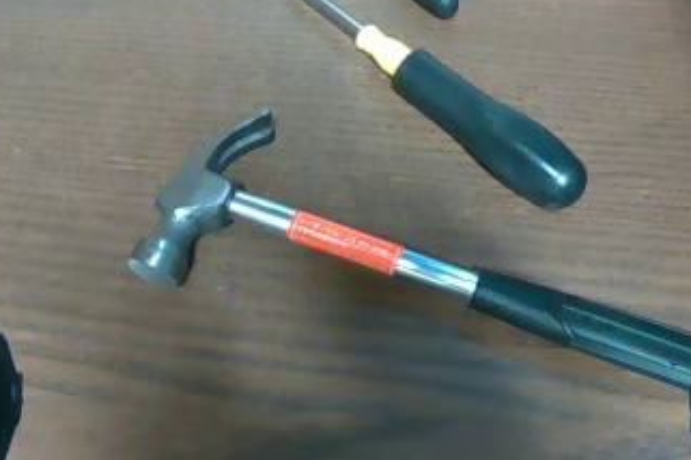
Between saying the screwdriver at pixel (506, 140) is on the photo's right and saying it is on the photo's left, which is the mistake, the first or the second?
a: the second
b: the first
a
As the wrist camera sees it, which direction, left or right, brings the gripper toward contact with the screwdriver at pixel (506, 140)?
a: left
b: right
b
